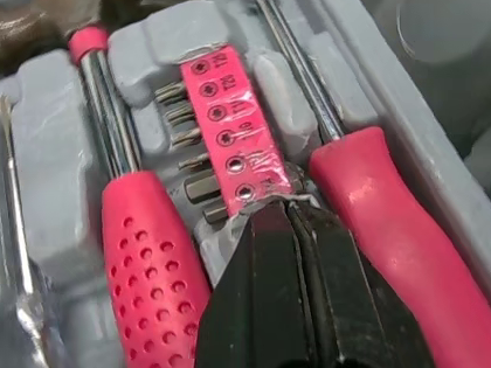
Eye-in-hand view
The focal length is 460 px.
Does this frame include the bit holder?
yes
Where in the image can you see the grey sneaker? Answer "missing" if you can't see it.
missing
